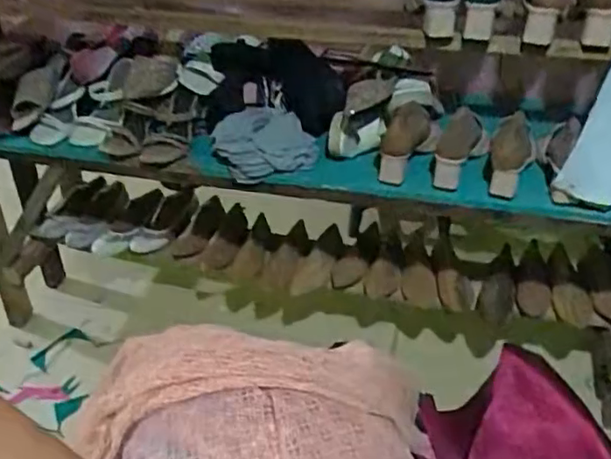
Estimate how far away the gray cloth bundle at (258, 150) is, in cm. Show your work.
Edge pixels: (212, 147), (318, 147)
Physical size ≈ 21.0 cm
Apparent size = 318 - 212 = 106 px
Focal length ≈ 630 px
Distance from the camera = focal length × physical size / apparent size = 630 × 21.0 / 106 = 124.8 cm
